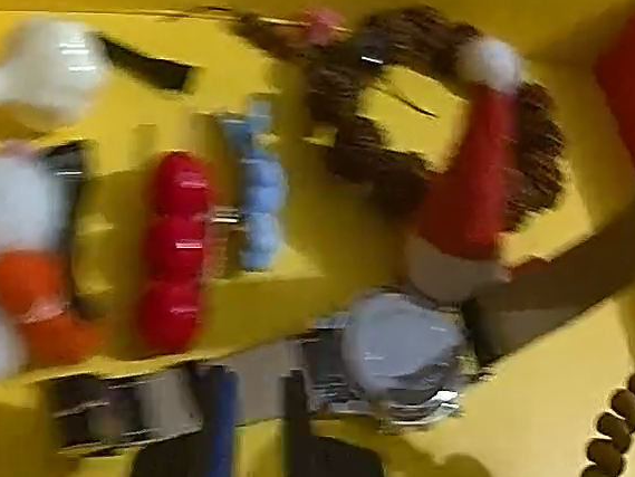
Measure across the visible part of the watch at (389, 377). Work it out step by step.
True size ~ 3.6 cm
Endpoints: (361, 295), (407, 427)
Apparent size = sqrt((407 - 361)**2 + (427 - 295)**2) = 140 px
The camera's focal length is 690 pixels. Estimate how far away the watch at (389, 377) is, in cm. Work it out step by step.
Distance from the camera = focal length * true size / apparent size = 690 * 3.6 / 140 = 17.7 cm
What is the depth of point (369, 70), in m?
0.22
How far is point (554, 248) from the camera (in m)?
0.22
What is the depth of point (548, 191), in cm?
21.1
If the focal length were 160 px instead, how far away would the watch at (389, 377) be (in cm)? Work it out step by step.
Distance from the camera = focal length * true size / apparent size = 160 * 3.6 / 140 = 4.1 cm
